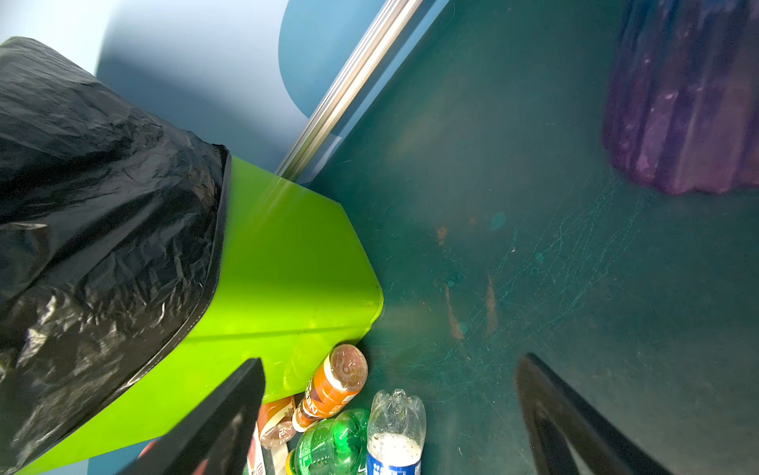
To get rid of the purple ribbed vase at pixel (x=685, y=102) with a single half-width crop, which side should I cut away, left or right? right
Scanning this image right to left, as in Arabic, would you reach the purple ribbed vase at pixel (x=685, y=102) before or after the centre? before
